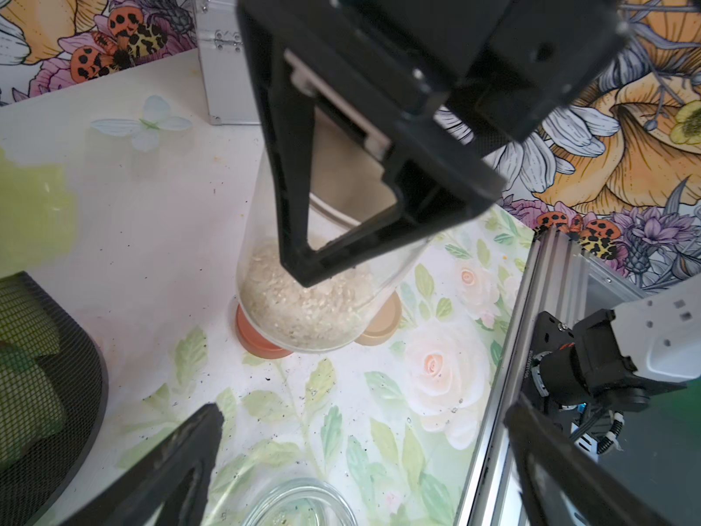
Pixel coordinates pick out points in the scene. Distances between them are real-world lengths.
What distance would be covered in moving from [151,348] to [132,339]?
0.066 ft

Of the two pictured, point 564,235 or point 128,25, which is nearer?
point 128,25

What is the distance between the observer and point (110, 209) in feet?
1.194

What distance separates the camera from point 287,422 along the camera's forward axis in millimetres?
305

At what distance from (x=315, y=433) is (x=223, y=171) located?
340mm

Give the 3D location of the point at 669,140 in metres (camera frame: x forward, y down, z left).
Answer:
(0.404, -0.171, -0.476)

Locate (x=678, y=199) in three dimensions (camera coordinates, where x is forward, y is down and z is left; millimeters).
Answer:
(437, -96, -527)

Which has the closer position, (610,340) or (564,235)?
(610,340)

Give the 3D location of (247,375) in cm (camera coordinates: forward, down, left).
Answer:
(31.6, 10.8, 10.5)

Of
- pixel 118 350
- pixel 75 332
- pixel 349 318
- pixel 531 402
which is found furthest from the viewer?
pixel 531 402

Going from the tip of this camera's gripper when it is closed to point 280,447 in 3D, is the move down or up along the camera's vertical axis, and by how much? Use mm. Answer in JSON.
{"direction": "down", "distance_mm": 118}

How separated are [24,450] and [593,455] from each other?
0.559 meters

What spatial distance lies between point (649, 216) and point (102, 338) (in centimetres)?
78.7

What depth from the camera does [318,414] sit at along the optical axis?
12.35 inches

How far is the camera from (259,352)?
0.318 meters

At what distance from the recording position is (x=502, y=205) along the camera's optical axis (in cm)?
61.7

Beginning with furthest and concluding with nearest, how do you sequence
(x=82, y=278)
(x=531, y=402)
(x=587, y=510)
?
(x=531, y=402), (x=82, y=278), (x=587, y=510)

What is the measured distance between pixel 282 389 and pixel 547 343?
37.2 cm

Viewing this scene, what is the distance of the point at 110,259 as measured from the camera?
1.108 feet

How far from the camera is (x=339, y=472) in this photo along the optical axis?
0.966 ft

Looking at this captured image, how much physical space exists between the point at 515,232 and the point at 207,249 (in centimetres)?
51.5

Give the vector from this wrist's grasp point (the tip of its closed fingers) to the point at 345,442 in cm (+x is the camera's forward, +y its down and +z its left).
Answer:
(21.1, 12.4, 1.1)

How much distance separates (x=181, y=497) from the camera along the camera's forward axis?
0.086 m

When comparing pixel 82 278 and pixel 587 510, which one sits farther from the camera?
pixel 82 278

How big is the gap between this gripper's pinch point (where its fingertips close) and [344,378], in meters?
0.252

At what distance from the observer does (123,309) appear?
317 millimetres

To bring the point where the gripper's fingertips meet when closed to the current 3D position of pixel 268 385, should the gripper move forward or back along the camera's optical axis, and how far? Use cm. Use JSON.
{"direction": "forward", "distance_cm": 21.9}
